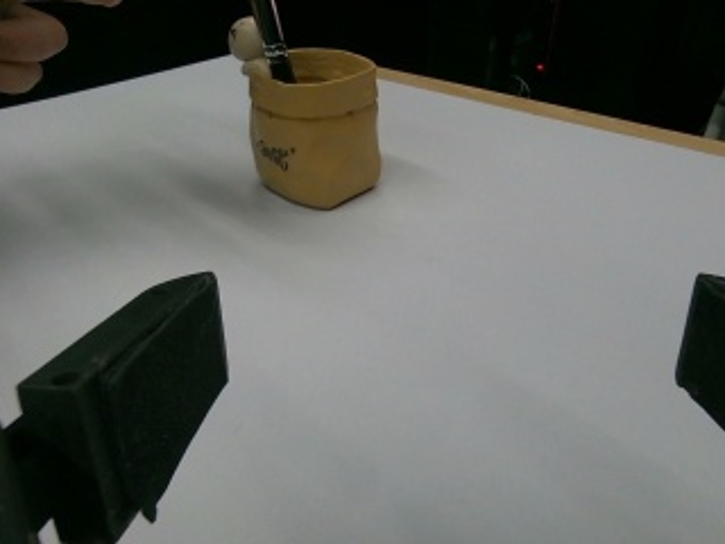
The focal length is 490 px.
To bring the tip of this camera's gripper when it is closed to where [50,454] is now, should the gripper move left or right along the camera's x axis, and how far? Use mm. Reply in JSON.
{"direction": "left", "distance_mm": 56}

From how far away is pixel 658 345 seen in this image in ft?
0.65

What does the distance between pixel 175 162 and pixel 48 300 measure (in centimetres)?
15.5

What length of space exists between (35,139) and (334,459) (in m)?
0.40

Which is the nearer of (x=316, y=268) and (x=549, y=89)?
(x=316, y=268)

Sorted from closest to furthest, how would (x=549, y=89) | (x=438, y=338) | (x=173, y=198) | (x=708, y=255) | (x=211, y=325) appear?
(x=211, y=325), (x=438, y=338), (x=708, y=255), (x=173, y=198), (x=549, y=89)

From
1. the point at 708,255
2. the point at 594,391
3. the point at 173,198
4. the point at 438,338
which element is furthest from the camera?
the point at 173,198

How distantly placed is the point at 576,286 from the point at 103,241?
0.26 m

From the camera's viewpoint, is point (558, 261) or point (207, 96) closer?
point (558, 261)

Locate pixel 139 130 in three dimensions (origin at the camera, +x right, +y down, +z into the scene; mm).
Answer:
(-184, -118, 427)

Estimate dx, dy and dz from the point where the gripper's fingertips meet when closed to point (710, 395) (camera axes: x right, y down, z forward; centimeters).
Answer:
(4.1, 1.5, -3.2)

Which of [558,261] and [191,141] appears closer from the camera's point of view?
[558,261]

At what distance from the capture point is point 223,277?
256 millimetres

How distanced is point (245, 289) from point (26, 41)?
15.6 cm

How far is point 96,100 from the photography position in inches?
19.35

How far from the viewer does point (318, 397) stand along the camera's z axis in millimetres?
190

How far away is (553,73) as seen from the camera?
182.7 cm

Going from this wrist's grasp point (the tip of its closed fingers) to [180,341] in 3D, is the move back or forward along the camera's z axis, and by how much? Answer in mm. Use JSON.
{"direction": "back", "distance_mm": 32}

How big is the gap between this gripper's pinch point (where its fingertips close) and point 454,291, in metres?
0.13

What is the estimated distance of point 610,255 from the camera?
0.825ft

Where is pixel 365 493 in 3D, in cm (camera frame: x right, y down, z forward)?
(0.1, 7.1, 15.8)

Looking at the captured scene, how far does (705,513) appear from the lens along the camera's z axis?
0.463 ft

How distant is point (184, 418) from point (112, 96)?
513 mm

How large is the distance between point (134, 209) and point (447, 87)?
0.39 m

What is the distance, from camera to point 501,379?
0.19 meters

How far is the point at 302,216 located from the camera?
302 millimetres

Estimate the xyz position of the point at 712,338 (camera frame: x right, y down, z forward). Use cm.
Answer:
(5.9, 1.1, 7.7)
